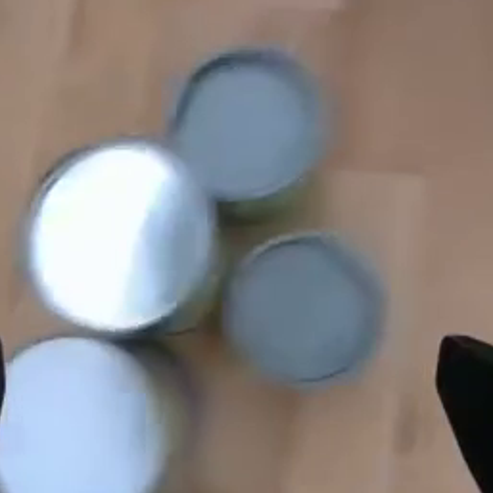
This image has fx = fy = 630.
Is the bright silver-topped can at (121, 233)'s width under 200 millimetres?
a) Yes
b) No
a
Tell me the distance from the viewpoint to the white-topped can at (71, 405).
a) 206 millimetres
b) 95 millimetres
a
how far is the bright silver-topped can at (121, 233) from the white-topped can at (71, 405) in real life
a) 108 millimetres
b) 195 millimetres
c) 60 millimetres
c
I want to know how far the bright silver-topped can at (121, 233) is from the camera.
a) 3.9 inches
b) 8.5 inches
b
